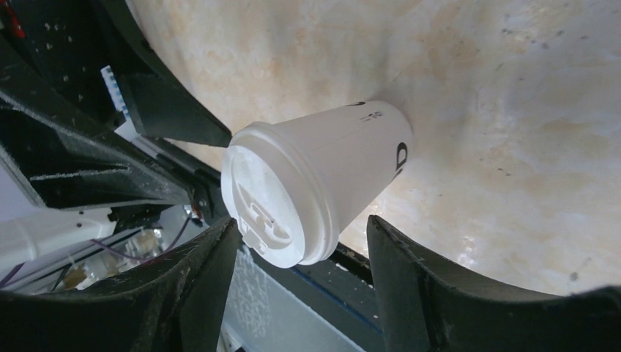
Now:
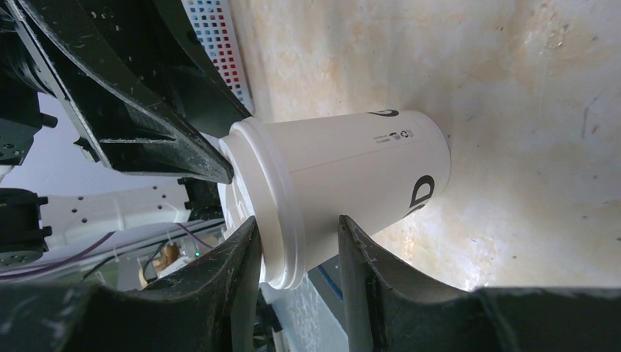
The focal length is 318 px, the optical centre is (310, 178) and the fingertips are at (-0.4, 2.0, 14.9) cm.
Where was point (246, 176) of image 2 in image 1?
[272, 167]
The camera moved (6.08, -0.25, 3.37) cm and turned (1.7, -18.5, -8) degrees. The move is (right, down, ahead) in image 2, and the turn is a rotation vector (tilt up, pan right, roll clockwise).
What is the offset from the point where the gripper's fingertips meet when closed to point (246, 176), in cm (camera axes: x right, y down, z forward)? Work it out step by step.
In image 1: (272, 167)
Lens distortion: small
With the camera's turn undone = (272, 167) rotated by (-1.7, 18.5, 8) degrees = (377, 178)
Parallax in x = 377 - 246 = 131 px
Pixels from centre = 377 - 310 = 67 px
Depth = (focal length × move right - pixels from centre × move ahead) / parallax = (318 × 6.08 - 67 × 3.37) / 131 = (1933.44 - 225.79) / 131 = 1707.65 / 131 = 13.0 cm
Right of the camera = (x - centre x) × depth / focal length = (246 - 310) × 13.0 / 318 = -2.6 cm
Down from the camera = (y - centre y) × depth / focal length = (176 - 178) × 13.0 / 318 = -0.1 cm
Offset = (right, down, depth) - fingertips = (-2.6, -0.1, 13.0) - (-0.4, 2.0, 14.9) = (-2.2, -2.1, -1.9) cm
Is that point where the fingertips would close? no
